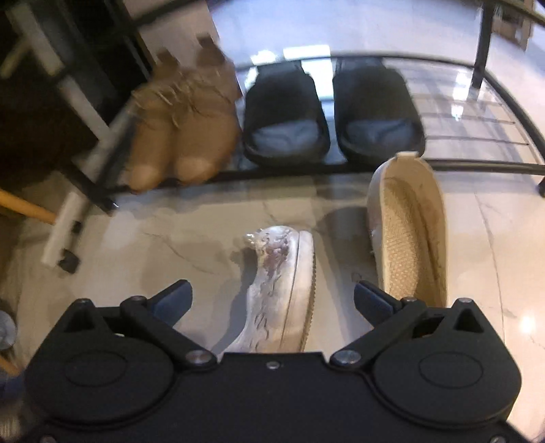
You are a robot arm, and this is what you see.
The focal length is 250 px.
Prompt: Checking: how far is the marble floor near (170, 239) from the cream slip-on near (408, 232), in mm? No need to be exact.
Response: 295 millimetres

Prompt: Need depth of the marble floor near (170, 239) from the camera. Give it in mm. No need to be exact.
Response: 334 millimetres

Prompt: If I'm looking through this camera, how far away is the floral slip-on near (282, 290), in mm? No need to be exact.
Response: 180 millimetres

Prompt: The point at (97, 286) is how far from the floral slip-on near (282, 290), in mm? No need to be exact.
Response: 319 millimetres

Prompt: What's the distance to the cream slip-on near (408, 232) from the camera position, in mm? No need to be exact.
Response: 208 millimetres

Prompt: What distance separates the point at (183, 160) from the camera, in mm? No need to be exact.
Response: 284 millimetres

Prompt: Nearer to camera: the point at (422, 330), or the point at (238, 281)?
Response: The point at (422, 330)

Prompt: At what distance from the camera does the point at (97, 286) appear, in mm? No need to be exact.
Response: 321 millimetres

